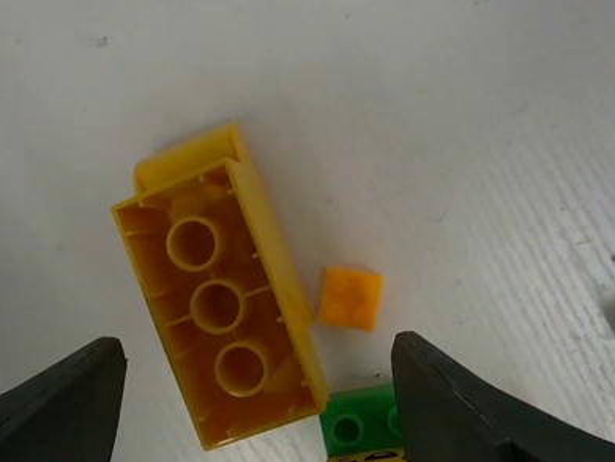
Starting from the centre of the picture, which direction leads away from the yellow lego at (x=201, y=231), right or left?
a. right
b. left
a.
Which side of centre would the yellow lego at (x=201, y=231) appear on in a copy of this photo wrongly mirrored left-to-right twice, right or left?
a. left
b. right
a.
